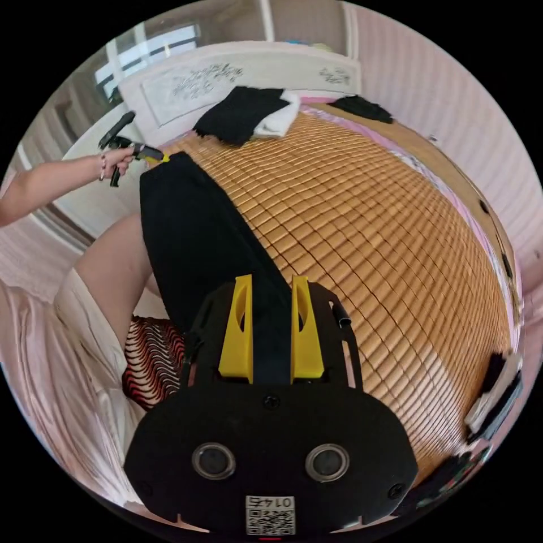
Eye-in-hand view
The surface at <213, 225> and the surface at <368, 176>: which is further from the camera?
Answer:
The surface at <368, 176>
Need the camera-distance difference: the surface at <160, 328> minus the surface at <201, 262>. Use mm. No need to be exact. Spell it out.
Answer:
Sixty-six millimetres
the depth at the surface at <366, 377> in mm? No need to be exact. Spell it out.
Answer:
Two hundred eight millimetres
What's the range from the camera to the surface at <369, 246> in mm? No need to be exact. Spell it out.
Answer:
Two hundred ninety-five millimetres
